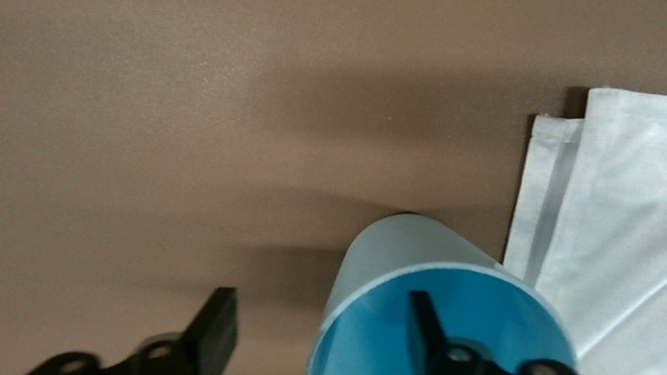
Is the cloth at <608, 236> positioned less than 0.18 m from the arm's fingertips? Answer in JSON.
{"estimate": true}
